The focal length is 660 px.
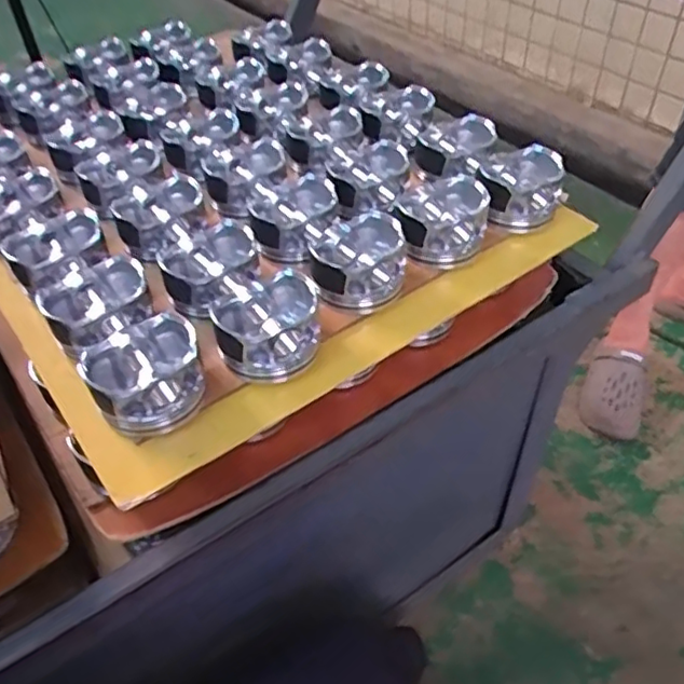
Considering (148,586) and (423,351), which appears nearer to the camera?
(148,586)

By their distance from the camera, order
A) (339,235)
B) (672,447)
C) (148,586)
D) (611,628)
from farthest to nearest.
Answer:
(672,447) > (611,628) > (339,235) > (148,586)

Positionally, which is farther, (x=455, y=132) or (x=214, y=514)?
(x=455, y=132)

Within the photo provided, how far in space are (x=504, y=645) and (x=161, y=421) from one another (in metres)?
0.840

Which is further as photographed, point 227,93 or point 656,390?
point 656,390

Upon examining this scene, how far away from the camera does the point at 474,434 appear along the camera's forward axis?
0.677 m

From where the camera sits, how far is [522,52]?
7.319ft

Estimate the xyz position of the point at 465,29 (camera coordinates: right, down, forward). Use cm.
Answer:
(43.5, -109.9, 233.2)

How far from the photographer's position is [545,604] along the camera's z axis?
114.7 cm

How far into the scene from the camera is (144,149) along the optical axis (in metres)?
0.653

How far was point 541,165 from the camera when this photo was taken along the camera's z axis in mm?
630

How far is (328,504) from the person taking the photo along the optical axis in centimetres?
56.3

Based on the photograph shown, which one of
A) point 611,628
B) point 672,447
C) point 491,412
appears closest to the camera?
point 491,412

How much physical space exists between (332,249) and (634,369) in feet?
3.276

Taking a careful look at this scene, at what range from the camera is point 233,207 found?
63.2 cm

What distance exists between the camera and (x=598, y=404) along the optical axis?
1342mm

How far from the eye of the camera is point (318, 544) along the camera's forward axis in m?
0.613

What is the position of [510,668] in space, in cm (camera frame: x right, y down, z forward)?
(26.7, 51.7, 104.9)

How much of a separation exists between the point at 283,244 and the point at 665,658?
92.5 cm

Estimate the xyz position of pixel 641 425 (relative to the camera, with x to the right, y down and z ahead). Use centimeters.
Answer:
(60.3, 16.8, 133.3)

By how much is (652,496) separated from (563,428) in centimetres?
20.5

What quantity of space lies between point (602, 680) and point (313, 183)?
0.899 meters

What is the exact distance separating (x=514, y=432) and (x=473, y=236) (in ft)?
0.891
